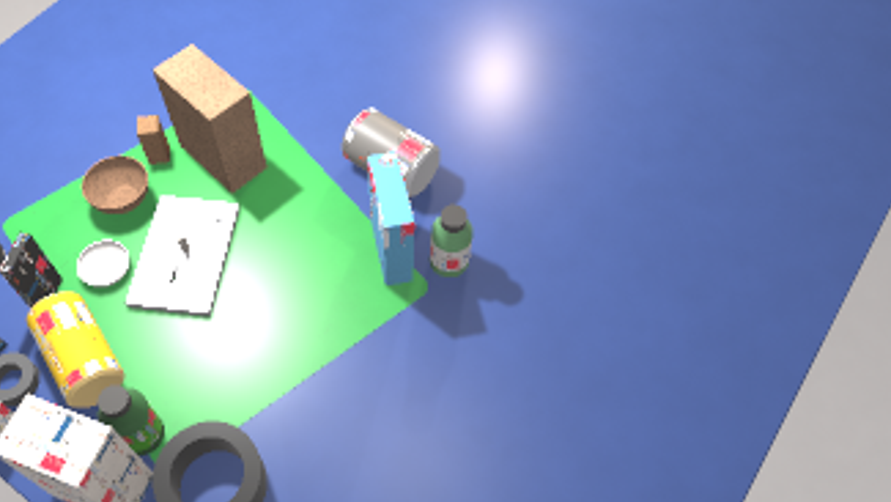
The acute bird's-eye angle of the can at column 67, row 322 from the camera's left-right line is 54°.
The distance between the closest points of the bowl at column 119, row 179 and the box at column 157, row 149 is 2 centimeters.
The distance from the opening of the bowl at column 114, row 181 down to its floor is 4 centimeters.
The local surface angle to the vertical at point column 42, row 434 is 90°.
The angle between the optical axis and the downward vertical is 31°.
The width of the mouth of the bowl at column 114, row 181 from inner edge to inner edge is 8 centimeters.
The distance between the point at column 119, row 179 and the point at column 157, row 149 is 6 centimeters.
